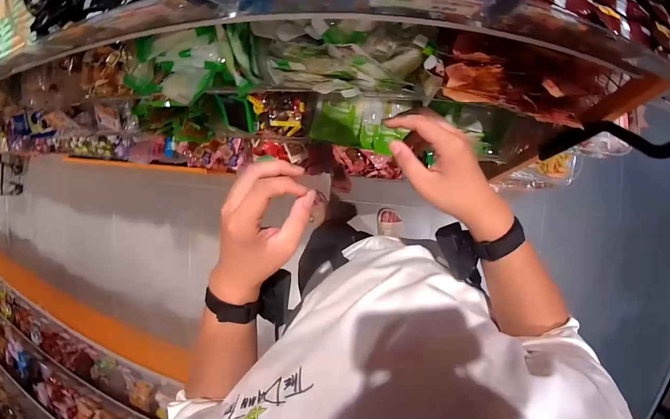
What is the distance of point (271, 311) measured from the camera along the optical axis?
0.378 meters

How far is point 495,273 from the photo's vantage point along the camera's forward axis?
1.117 ft

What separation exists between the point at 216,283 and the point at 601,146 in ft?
2.496

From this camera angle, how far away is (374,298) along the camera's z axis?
0.343 meters

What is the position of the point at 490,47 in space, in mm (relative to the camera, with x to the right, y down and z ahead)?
(194, -192, 323)

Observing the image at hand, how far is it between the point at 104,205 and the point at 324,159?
1.642 metres

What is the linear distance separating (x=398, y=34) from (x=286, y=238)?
0.281m

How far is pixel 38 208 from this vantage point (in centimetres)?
177.4

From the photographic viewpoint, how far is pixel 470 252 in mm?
359

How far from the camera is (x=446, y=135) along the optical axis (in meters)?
0.307

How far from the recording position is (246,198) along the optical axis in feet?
0.906

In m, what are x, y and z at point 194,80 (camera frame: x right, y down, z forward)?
(-0.226, -0.206, 0.452)

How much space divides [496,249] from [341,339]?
195 millimetres

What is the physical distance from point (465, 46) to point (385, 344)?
0.353 m

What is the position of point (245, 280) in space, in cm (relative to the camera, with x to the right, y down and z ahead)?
(-9.0, 7.4, 31.4)

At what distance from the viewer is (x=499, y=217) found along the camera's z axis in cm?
32.2

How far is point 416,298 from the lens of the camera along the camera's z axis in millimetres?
339
